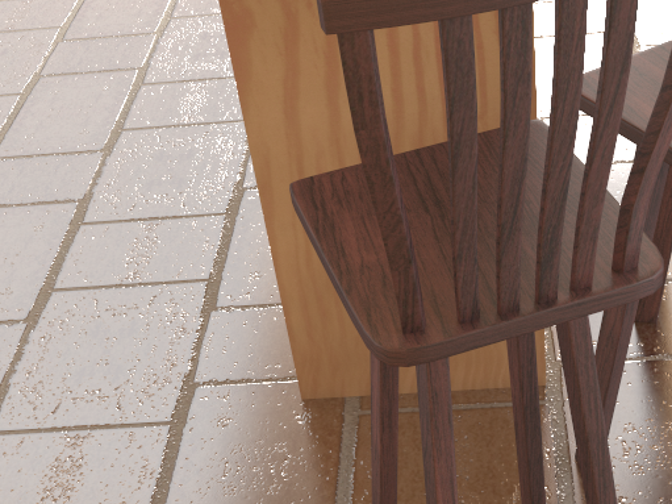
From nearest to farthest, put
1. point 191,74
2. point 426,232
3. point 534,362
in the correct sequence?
point 426,232, point 534,362, point 191,74

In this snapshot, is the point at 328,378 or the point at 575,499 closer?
the point at 575,499

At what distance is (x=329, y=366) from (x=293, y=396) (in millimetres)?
129

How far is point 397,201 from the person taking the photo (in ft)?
3.94

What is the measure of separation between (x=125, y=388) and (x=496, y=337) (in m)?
1.49

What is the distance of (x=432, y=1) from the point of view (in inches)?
41.1

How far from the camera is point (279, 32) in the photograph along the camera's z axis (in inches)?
81.1

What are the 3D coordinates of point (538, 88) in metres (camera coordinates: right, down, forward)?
(0.62, -0.50, 3.58)

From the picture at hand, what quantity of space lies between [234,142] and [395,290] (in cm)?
229

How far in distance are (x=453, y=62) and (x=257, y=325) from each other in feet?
5.82

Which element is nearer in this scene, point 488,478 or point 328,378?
point 488,478

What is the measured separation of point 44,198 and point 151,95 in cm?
62

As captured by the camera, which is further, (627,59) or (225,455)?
(225,455)

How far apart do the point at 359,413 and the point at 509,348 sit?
70cm

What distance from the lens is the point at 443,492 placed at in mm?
1564

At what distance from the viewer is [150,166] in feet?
11.5

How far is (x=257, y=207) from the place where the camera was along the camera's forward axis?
323 cm

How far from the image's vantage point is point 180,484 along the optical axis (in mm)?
2405

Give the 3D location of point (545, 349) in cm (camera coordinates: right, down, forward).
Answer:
(44, 21, 243)

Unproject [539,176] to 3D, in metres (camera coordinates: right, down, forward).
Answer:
(0.28, -0.10, 1.59)

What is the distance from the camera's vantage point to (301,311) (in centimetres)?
242

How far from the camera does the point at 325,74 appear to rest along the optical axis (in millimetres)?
2101

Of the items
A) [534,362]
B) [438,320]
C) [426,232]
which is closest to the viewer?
[438,320]
